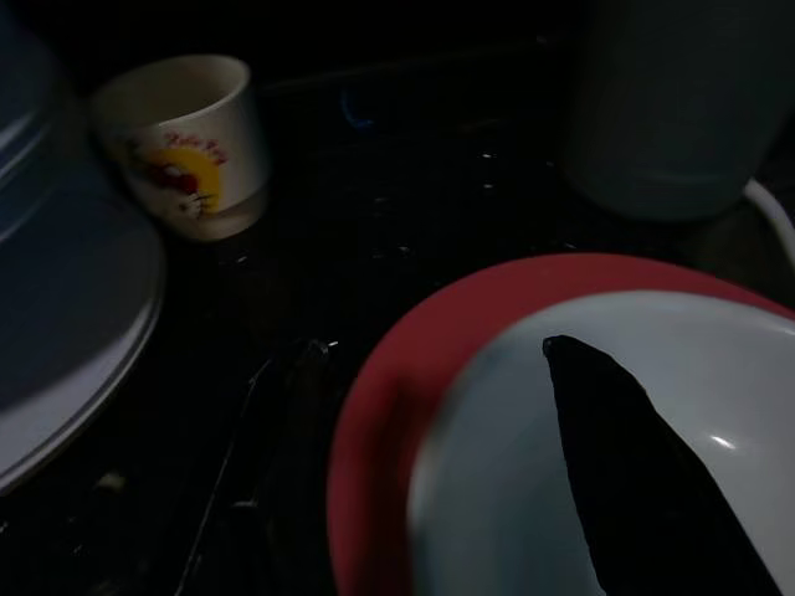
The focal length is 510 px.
Estimate the small cup's real width, not how big it looks in the image. Answer: 74 mm or so.
